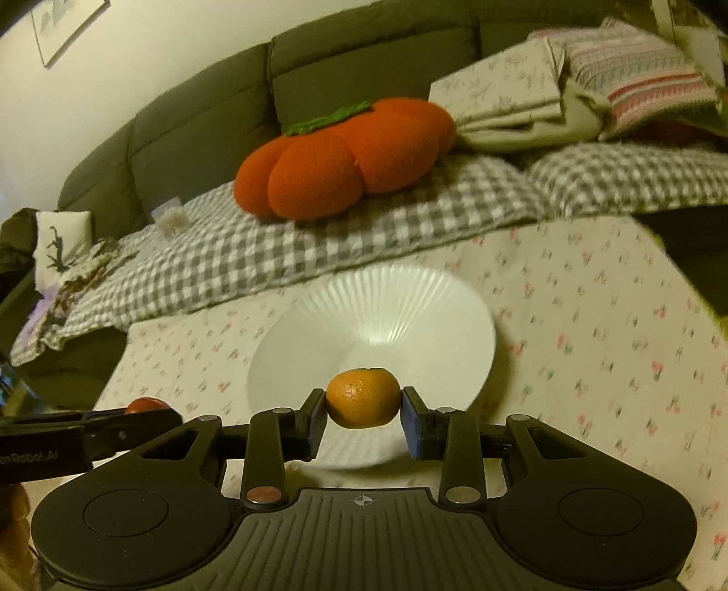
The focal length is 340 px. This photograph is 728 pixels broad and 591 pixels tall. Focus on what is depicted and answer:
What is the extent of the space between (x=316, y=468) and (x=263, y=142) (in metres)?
0.89

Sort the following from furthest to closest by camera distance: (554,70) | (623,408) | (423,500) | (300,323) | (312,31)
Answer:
1. (312,31)
2. (554,70)
3. (300,323)
4. (623,408)
5. (423,500)

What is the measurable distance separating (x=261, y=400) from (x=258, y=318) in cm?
17.3

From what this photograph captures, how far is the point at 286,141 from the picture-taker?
0.46m

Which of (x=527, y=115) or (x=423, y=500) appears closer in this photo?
(x=423, y=500)

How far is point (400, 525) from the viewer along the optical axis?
0.05 metres

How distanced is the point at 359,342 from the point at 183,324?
0.32m

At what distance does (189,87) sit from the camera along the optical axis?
816mm

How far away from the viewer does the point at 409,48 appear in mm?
663

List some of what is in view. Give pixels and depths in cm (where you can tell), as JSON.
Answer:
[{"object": "orange mandarin", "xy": [365, 398], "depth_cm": 12.6}, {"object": "tomato", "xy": [144, 404]}]

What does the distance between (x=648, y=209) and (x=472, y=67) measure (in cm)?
47.0

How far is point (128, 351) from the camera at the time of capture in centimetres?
47.6

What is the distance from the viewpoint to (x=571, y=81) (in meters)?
0.42

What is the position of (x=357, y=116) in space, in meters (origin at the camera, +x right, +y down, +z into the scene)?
(-0.011, -0.289, 0.433)

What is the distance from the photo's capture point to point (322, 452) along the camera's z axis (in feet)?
0.71

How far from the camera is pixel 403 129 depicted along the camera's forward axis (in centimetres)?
38.7

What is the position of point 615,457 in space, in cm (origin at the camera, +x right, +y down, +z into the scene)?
(17.3, 9.8, 17.1)

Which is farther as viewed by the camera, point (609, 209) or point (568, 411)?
point (609, 209)
